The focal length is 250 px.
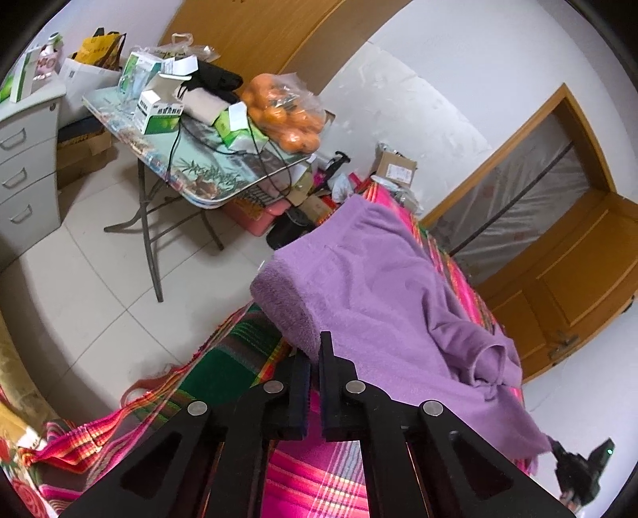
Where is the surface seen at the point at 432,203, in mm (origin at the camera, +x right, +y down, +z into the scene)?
(676, -413, 1293)

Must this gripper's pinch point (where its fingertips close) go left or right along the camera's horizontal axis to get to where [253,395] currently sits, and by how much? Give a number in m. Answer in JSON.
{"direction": "left", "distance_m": 0.021}

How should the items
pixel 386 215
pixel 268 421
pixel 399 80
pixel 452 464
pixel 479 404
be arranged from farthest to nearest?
pixel 399 80, pixel 386 215, pixel 479 404, pixel 268 421, pixel 452 464

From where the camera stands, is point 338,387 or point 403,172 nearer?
point 338,387

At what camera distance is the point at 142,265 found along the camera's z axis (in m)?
0.77

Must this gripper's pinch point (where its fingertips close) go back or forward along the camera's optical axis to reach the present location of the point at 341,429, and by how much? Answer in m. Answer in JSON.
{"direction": "back", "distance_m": 0.065}

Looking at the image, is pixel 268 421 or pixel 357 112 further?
pixel 357 112

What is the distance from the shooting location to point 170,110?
0.35m

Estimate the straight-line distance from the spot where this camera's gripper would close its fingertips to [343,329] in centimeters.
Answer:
6.4

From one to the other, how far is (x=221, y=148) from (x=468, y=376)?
0.63 metres

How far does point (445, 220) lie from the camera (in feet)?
5.18

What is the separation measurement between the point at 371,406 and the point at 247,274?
1080mm

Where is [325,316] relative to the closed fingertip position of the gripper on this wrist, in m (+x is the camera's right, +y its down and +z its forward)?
(0.007, -0.002, 0.057)

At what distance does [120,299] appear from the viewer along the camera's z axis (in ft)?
2.14

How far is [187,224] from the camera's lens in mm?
1014

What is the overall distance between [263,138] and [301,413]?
2.030 ft

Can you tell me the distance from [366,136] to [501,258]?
4.538 ft

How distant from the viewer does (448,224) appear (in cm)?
158.9

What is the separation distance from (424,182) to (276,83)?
1015 millimetres

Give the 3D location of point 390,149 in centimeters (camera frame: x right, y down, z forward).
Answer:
(41.4, -70.3, 122.0)

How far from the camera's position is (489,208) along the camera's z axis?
4.611ft

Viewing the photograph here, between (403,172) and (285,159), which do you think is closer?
(285,159)

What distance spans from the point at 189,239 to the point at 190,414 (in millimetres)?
1079

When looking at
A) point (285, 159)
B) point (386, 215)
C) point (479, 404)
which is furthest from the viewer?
point (285, 159)

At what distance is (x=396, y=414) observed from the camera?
0.207ft

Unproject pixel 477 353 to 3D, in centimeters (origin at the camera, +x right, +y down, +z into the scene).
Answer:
(18.4, 9.1, 22.9)

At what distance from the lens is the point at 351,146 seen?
128.3 cm
